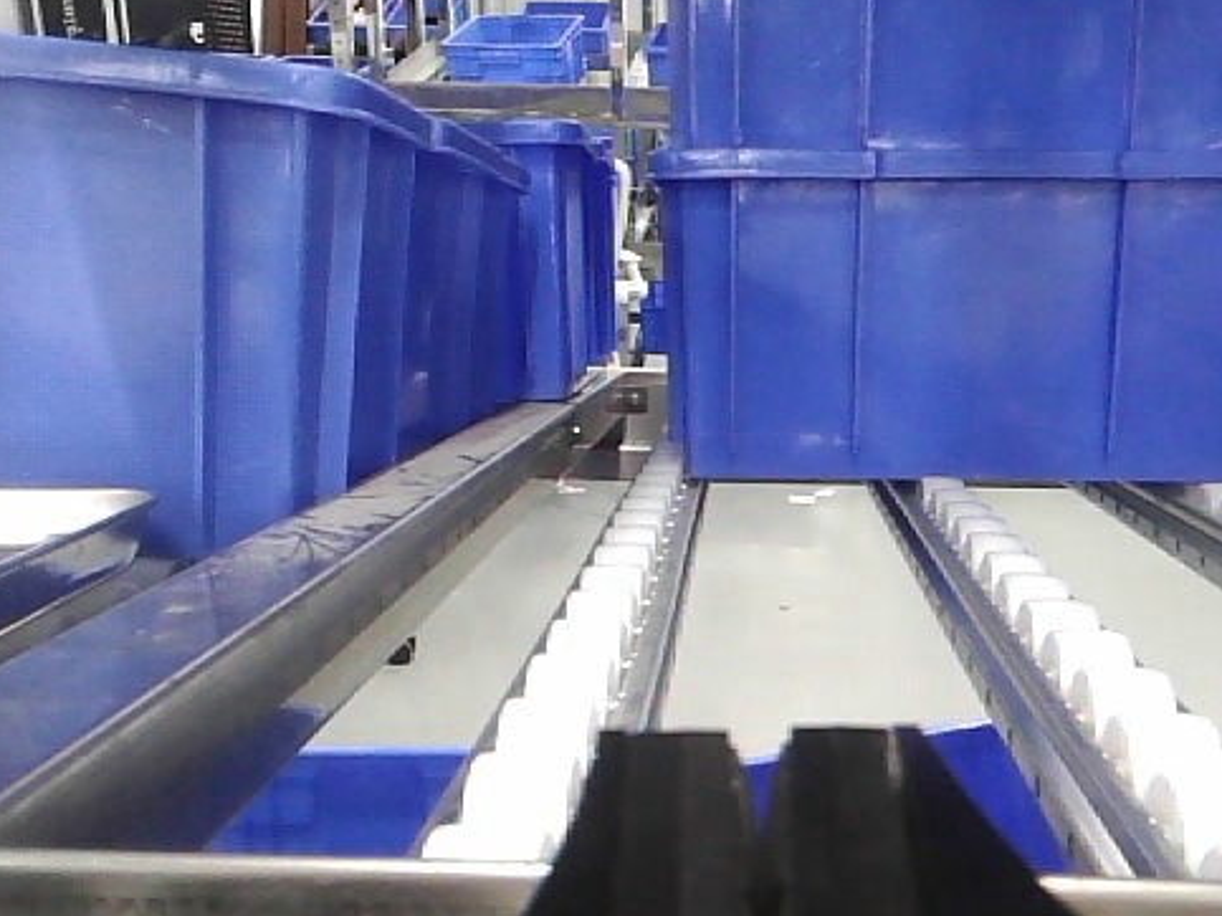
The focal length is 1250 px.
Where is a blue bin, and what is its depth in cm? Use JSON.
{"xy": [145, 342], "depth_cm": 41.9}
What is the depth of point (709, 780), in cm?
10.4
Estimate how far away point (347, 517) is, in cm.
42.7
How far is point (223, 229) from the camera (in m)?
0.418
